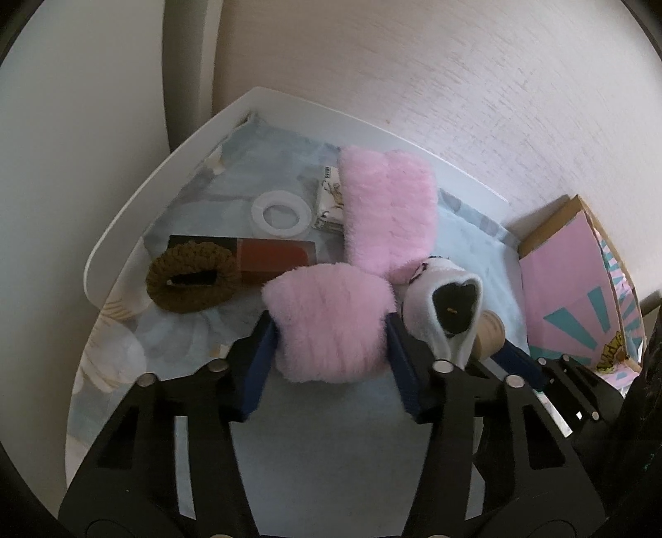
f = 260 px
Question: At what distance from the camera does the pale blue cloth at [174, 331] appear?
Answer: 119 mm.

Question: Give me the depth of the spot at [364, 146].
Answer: 213 mm.

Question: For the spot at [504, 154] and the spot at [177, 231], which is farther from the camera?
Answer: The spot at [504, 154].

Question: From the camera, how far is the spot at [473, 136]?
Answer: 172 mm.

